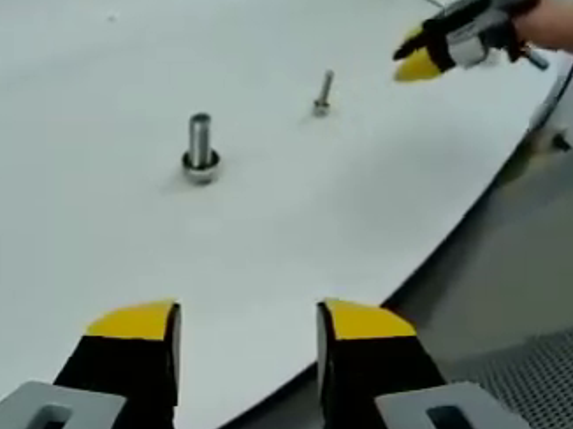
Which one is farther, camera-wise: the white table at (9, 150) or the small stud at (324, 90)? The small stud.
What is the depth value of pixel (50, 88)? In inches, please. 15.5 inches.
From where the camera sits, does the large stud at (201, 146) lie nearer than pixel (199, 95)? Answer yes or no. Yes.
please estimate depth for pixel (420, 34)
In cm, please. 32.5 centimetres.
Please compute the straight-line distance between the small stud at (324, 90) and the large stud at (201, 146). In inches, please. 7.4 inches.
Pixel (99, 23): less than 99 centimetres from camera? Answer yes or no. Yes.
